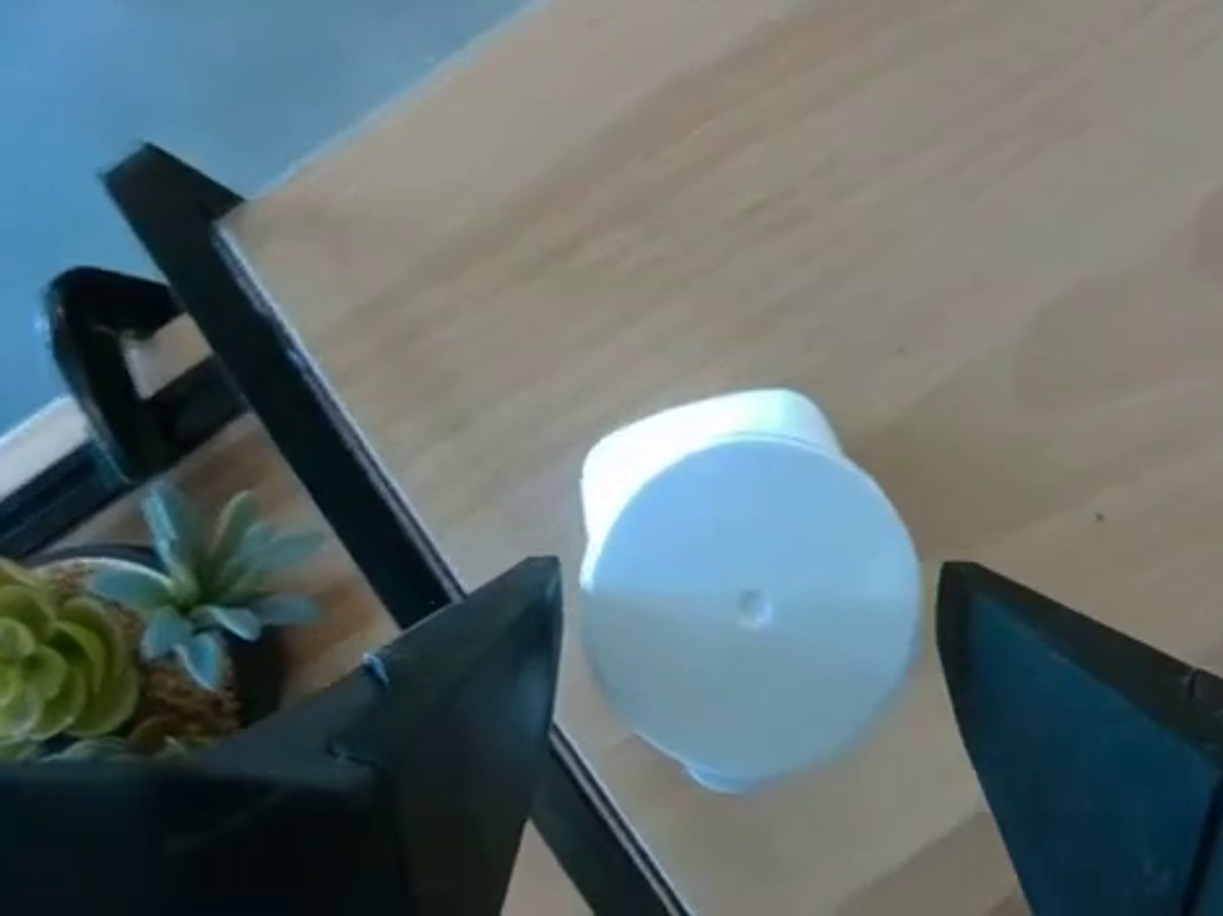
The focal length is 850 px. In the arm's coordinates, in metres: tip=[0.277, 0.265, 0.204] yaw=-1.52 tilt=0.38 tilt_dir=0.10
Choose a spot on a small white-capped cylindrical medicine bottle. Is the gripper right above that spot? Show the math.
Small white-capped cylindrical medicine bottle: at (748, 584)
Where the gripper would land: (768, 602)
Gap right in the picture: about -0.004 m
Gap up in the picture: about 0.004 m
Picture right, in the arm's axes = (cos(yaw), sin(yaw)) = (cos(-1.52), sin(-1.52)) = (0.051, -0.999)
Picture up, in the arm's axes = (-sin(yaw), cos(yaw)) = (0.999, 0.051)
Move = gap right * picture right + gap up * picture up = -0.004 * (0.051, -0.999) + 0.004 * (0.999, 0.051) = (0.004, 0.004) m
New position = tip + move = (0.277, 0.265) + (0.004, 0.004) = (0.281, 0.269) m
Length of the move = sqrt(0.004^2 + 0.004^2) = 0.006 m
Lined up (within 0.02 m)? 0.006 < 0.02, so yes
